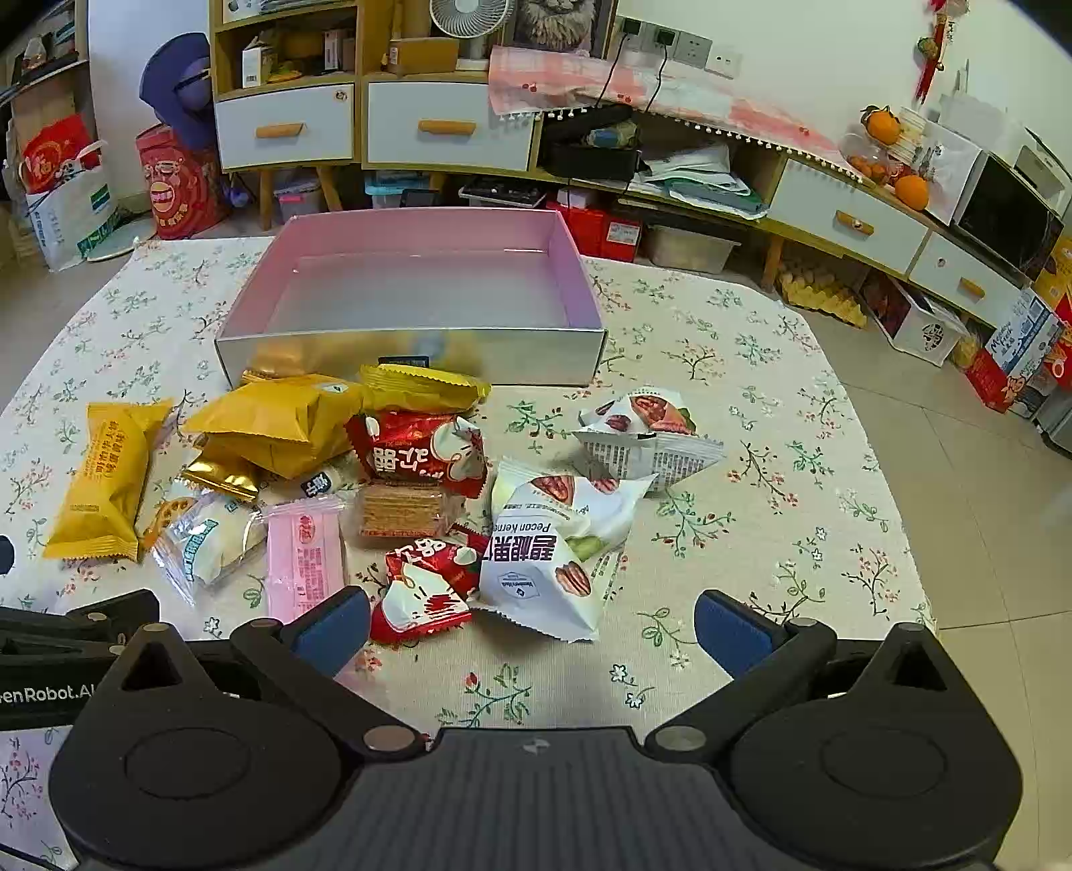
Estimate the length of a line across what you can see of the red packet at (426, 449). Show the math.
True size: about 7.0 cm
Opposite edges: (347, 433), (485, 461)
Size in the image = sqrt((485 - 347)^2 + (461 - 433)^2) = 141 px
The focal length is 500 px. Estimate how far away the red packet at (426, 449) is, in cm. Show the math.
Distance from the camera = focal length * true size / size in the image = 500 * 7.0 / 141 = 24.8 cm
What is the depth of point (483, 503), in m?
0.261
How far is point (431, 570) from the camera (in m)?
0.203
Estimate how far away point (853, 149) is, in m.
0.918
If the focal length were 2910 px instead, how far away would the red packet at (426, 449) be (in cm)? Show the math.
Distance from the camera = focal length * true size / size in the image = 2910 * 7.0 / 141 = 144.5 cm
